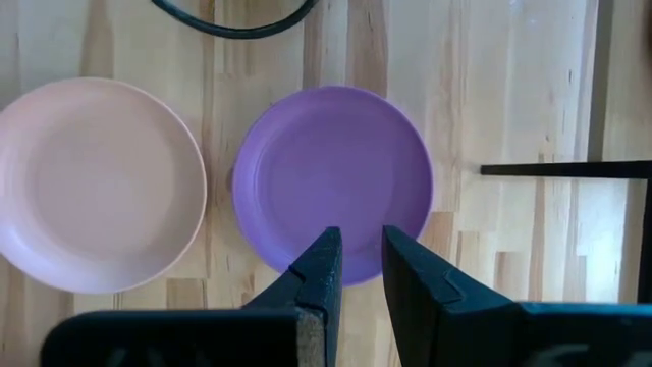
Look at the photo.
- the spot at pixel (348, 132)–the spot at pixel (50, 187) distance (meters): 0.293
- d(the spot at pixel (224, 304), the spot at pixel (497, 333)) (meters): 0.344
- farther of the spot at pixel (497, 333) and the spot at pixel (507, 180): spot at pixel (507, 180)
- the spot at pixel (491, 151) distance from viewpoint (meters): 0.365
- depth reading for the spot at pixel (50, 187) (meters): 0.312
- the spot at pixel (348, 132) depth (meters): 0.339
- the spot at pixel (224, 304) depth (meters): 0.343
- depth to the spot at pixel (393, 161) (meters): 0.346
